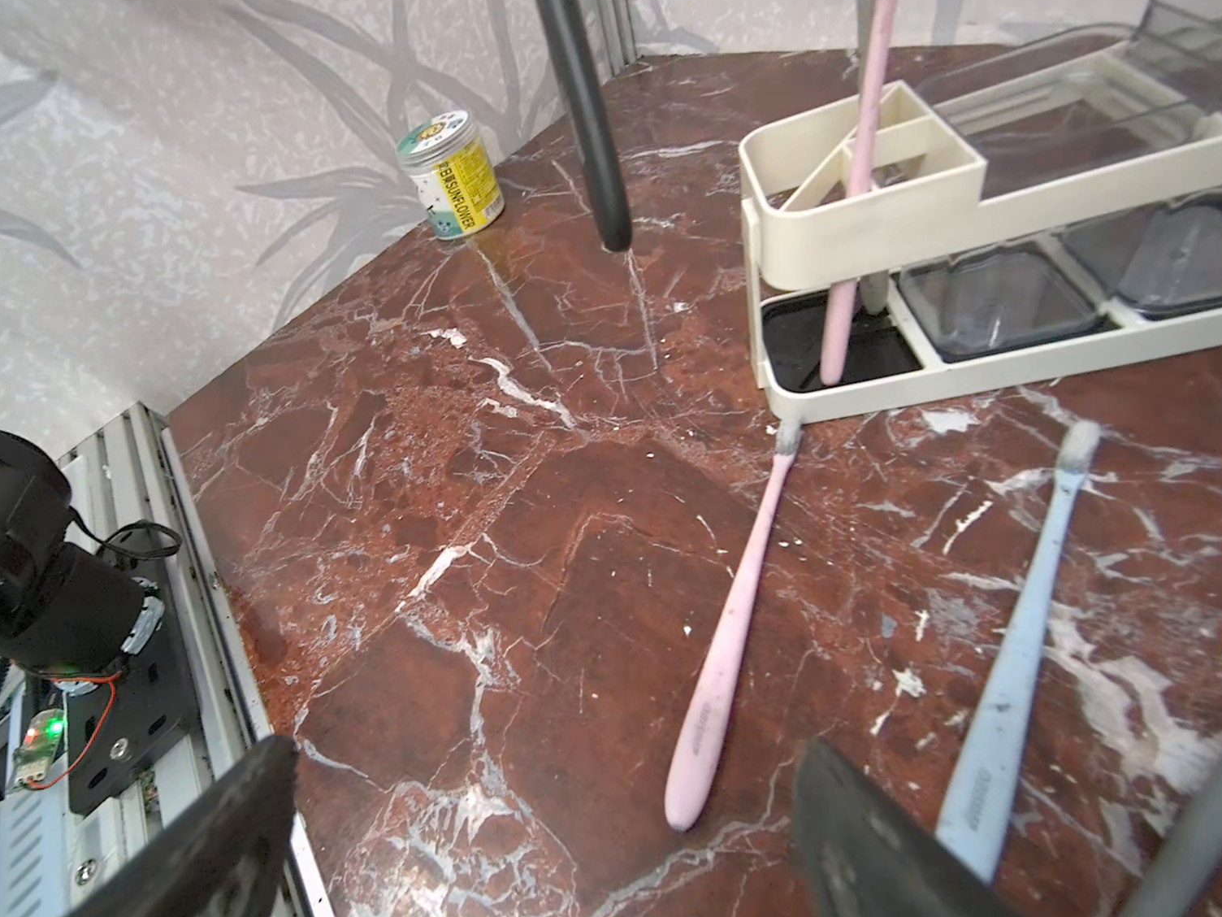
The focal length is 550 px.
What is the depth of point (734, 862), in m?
0.190
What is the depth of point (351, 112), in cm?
60.1
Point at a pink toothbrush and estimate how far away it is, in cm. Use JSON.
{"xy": [700, 739], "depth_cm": 20.9}
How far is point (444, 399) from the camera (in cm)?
40.9
